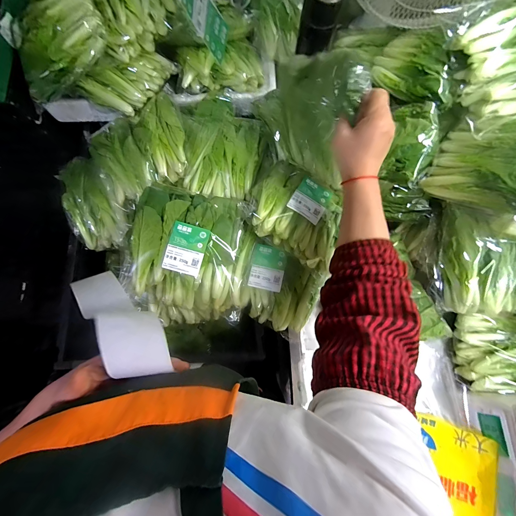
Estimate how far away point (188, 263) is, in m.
0.40
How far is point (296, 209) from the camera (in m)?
0.41
